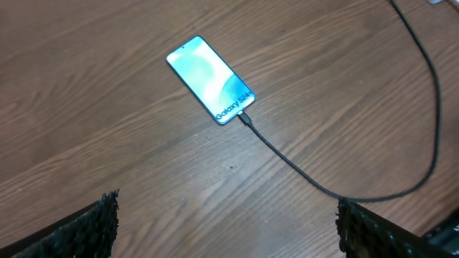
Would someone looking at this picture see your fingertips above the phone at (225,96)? no
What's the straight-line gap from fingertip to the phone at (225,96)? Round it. 29 cm
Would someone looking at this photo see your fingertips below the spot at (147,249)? no
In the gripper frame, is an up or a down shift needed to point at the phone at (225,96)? down
